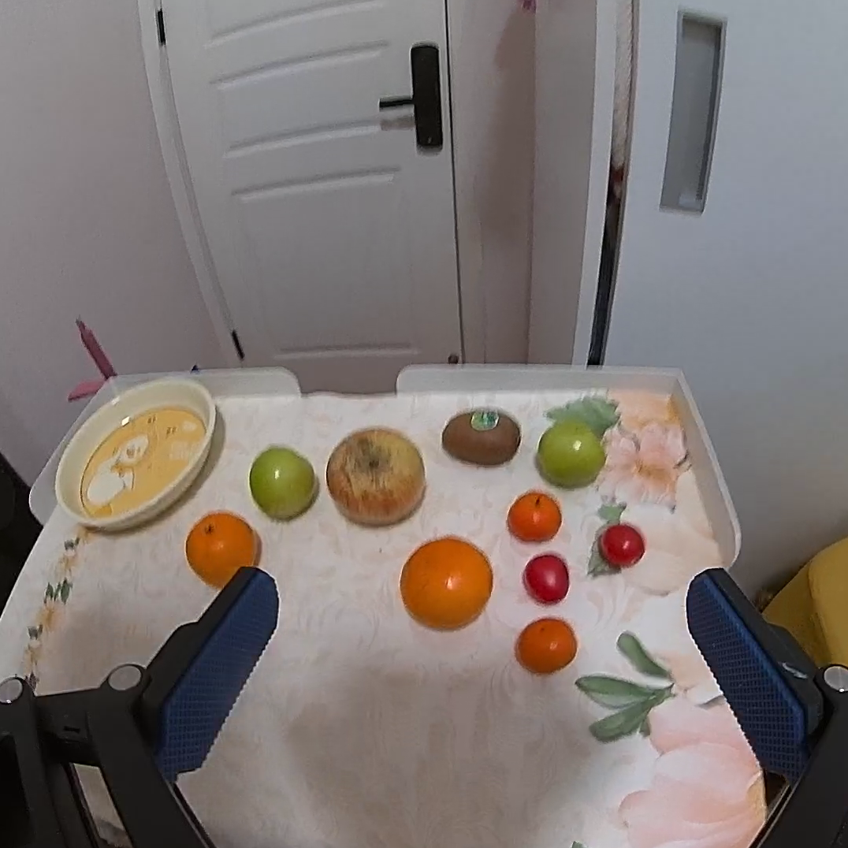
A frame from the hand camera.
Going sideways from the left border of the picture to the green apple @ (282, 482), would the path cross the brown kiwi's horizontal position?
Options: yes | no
no
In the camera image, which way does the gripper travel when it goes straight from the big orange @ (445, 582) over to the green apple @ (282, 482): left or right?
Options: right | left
left
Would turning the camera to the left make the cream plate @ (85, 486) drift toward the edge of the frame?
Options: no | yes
no
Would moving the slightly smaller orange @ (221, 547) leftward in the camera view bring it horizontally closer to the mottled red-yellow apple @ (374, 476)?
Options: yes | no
no
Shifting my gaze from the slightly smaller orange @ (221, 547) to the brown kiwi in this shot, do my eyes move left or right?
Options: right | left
right
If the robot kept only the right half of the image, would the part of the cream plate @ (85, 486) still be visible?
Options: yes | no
no
